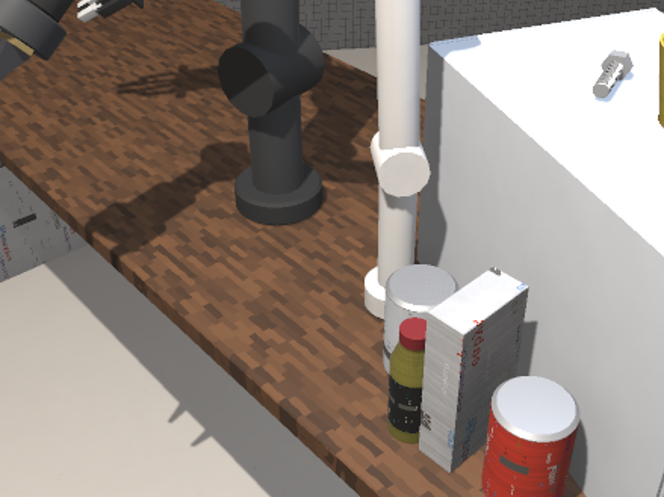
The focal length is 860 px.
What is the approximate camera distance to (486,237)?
868mm

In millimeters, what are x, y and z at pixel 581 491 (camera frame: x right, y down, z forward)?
(228, 221, 791)

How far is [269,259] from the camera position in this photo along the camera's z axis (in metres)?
1.077

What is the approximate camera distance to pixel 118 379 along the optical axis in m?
1.816

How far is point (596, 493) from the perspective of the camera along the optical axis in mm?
767

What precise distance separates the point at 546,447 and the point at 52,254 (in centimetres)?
168.2

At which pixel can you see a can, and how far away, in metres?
[530,446], 0.708 metres

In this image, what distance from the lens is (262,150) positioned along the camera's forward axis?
109.4 centimetres

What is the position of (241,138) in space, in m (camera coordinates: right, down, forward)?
(-0.140, -0.171, 1.324)

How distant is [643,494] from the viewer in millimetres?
695

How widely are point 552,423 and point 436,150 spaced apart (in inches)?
13.65

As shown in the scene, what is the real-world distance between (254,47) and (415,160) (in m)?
0.273

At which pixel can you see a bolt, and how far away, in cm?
(613, 73), 79.5 cm

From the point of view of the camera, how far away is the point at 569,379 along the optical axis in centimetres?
76.9

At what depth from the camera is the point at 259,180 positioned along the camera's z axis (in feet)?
3.700

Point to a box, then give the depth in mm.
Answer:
(468, 364), 735 mm
